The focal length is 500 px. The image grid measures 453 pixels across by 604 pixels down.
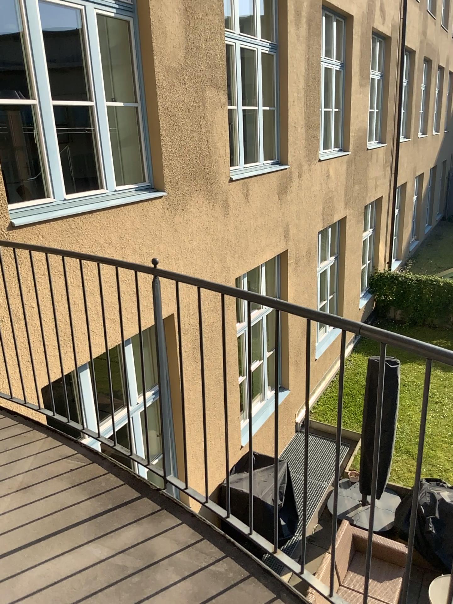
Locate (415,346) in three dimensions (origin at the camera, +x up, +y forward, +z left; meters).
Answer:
(-0.11, 1.22, -0.46)

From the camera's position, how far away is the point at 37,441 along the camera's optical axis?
8.73 feet

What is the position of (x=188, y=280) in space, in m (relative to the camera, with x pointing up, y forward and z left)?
(0.07, 1.75, 0.14)

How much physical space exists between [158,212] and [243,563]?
11.3 feet

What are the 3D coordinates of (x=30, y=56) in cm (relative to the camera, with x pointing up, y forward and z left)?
(182, 374, 147)

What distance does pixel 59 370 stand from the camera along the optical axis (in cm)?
403

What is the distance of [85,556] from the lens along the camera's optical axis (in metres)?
1.92

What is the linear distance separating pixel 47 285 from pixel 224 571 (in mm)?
2645

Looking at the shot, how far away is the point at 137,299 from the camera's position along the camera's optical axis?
3.54m

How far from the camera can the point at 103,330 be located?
408cm

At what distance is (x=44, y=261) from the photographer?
3.77m

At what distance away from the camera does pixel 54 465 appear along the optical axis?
8.07ft

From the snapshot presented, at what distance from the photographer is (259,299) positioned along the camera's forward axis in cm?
161

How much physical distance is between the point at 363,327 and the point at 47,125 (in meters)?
3.45

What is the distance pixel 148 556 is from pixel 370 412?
3.61 ft

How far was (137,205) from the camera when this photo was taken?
4.64m

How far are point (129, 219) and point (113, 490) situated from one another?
2859 millimetres
